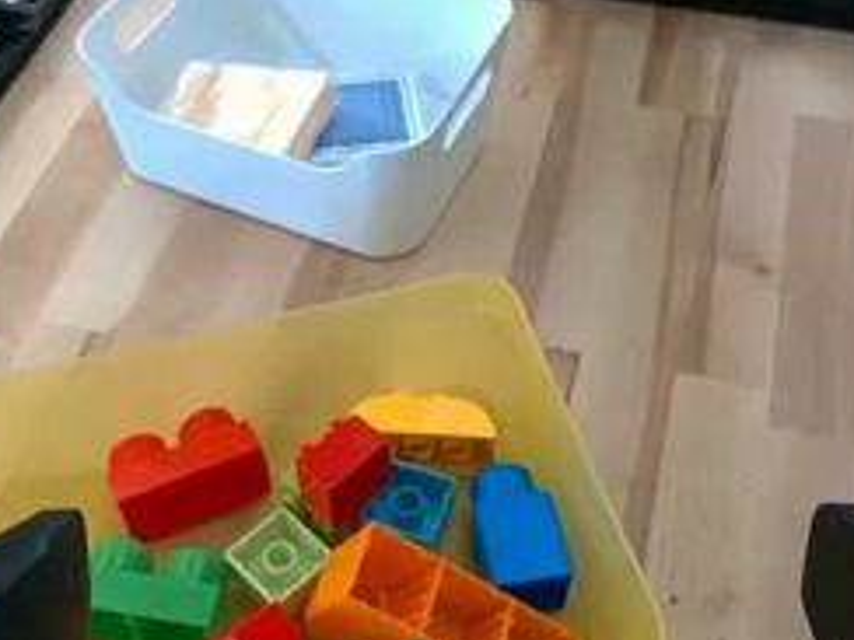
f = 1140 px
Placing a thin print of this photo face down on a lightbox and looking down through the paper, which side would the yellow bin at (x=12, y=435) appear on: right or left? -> right
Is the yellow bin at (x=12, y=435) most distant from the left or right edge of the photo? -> right
